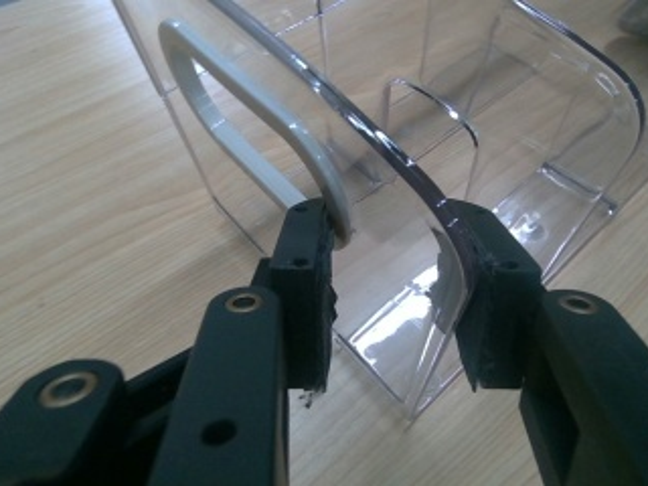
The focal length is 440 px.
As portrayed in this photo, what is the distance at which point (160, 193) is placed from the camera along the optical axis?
0.258m

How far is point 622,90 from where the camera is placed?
0.273 metres

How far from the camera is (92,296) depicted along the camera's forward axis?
22.6cm

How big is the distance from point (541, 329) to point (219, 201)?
0.679 feet

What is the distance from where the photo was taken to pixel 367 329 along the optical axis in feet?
0.672

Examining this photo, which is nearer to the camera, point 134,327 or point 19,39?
point 134,327

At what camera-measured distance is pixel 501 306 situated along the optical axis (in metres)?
0.079

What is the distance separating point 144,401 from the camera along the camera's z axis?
72 mm

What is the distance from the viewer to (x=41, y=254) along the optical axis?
24.2 cm

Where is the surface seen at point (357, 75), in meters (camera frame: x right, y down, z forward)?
(0.023, -0.115, 0.301)

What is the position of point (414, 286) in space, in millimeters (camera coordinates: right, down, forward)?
(45, 21, 214)

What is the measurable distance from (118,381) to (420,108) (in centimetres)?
25.7

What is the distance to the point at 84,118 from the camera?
29.7 centimetres

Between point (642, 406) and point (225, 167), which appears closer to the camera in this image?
point (642, 406)

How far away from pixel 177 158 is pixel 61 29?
18.1cm

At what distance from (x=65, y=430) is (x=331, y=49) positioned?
312 millimetres

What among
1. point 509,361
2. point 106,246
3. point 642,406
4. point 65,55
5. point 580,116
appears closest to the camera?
point 642,406
